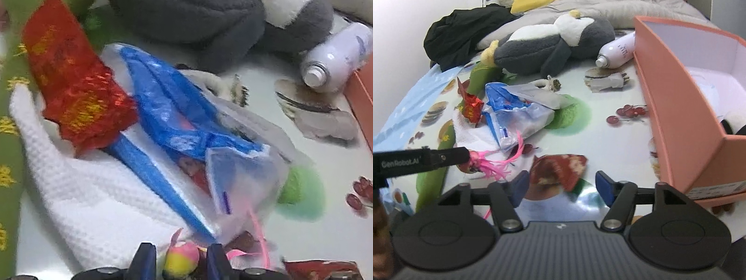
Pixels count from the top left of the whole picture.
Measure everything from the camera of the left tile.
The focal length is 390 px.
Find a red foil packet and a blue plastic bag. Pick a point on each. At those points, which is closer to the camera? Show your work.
Red foil packet: pixel (74, 81), depth ≈ 23.1 cm
Blue plastic bag: pixel (178, 107), depth ≈ 27.1 cm
Comparison: 23.1 < 27.1
Closer: red foil packet
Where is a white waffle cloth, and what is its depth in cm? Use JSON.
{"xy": [89, 195], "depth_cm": 22.3}
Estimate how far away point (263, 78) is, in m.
0.421
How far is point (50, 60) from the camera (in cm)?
23.7
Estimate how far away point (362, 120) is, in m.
0.427
